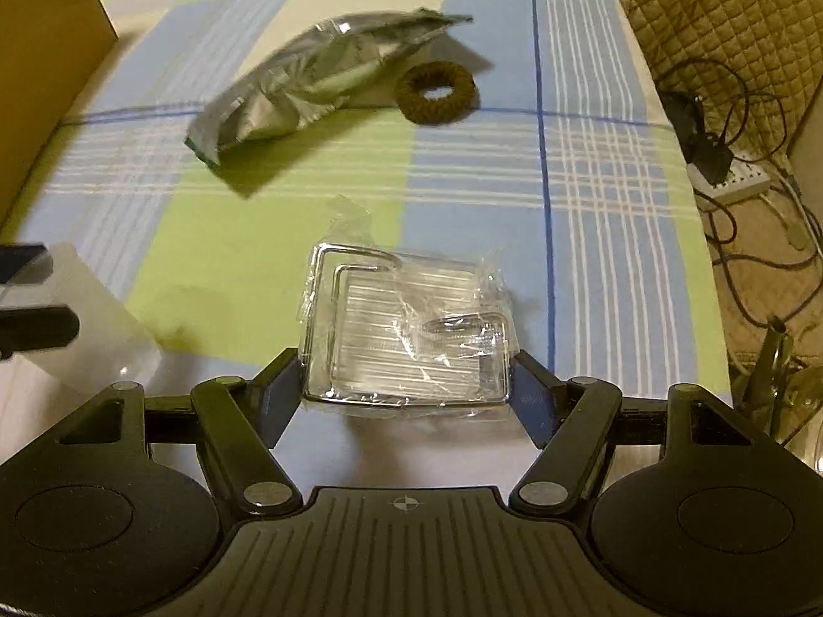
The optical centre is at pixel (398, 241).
**Question:** Output the position of the dark olive hair scrunchie relative to the camera: x, y, z in cm, axes x right, y down, z forward.
**Answer:** (1.1, -8.1, 27.3)

